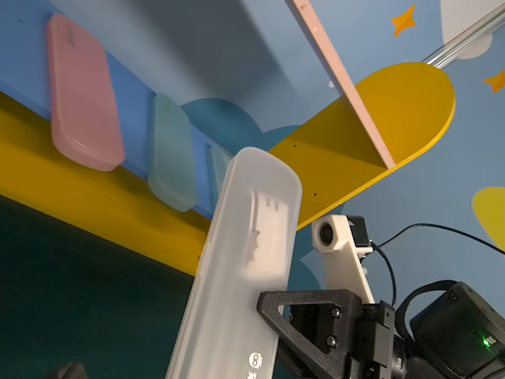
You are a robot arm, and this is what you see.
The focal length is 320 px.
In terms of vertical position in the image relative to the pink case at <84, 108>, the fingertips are further down.
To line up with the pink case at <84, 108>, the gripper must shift left.
